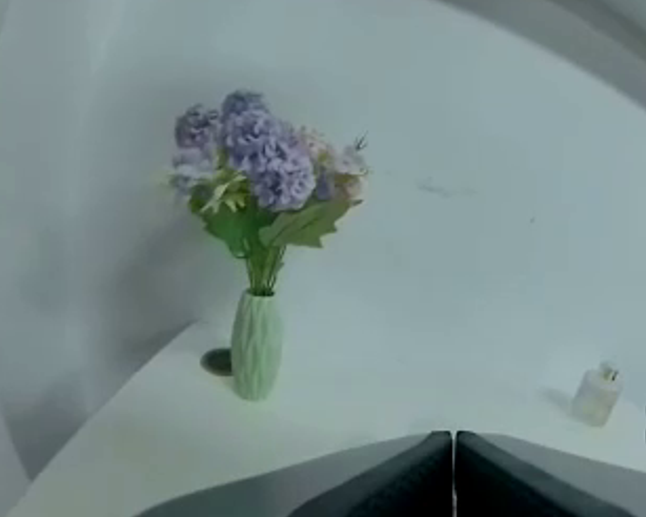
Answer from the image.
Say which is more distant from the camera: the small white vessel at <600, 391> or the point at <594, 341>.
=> It's the point at <594, 341>.
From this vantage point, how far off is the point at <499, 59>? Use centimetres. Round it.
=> It's about 40 cm away.
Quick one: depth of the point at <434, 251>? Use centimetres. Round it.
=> About 46 cm.
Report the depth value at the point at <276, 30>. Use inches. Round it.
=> 17 in or so.
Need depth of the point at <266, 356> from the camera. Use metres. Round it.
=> That's 0.36 m.
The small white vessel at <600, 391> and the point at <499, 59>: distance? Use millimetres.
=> approx 548 mm
